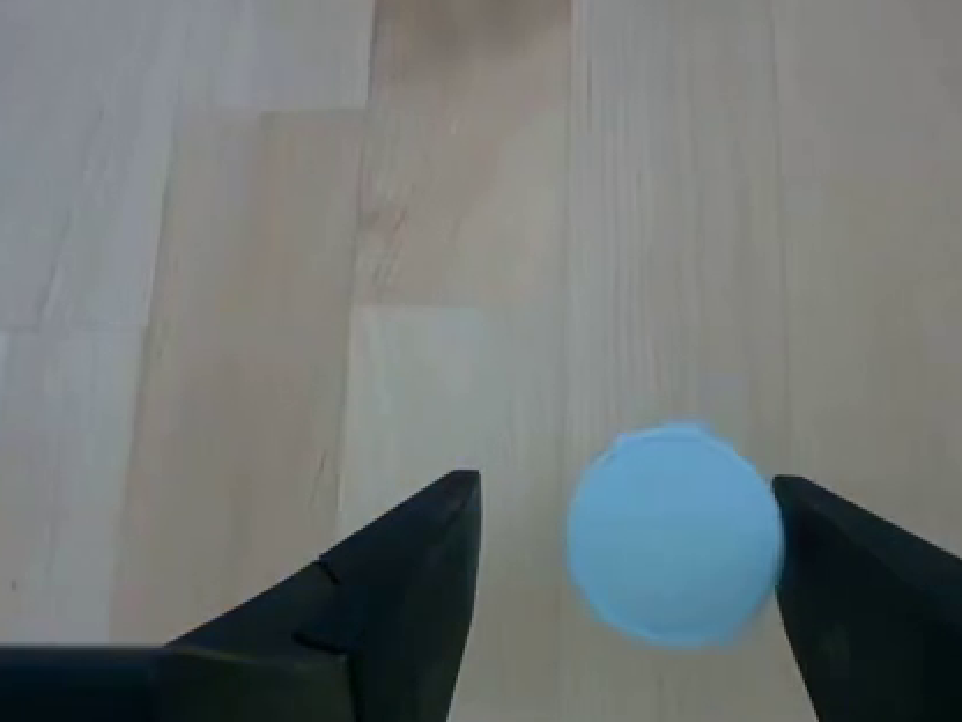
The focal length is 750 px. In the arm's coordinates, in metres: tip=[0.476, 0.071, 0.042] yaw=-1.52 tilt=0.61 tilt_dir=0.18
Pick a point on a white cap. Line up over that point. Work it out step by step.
White cap: pixel (674, 519)
Spot straight below the gripper: (628, 509)
Offset right in the picture ≈ 0.006 m
Offset up in the picture ≈ -0.003 m
Picture right, in the arm's axes = (cos(yaw), sin(yaw)) = (cos(-1.52), sin(-1.52)) = (0.051, -0.999)
Picture up, in the arm's axes = (-sin(yaw), cos(yaw)) = (0.999, 0.051)
Move = offset right × picture right + offset up × picture up = 0.006 × (0.051, -0.999) + (-0.003) × (0.999, 0.051) = (-0.003, -0.006) m
Goal = tip + move = (0.476, 0.071) + (-0.003, -0.006) = (0.473, 0.065) m
Length of the move = √((-0.003)² + (-0.006)²) = 0.007 m
Already lined up (within 0.02 m)? 0.007 < 0.02, so yes
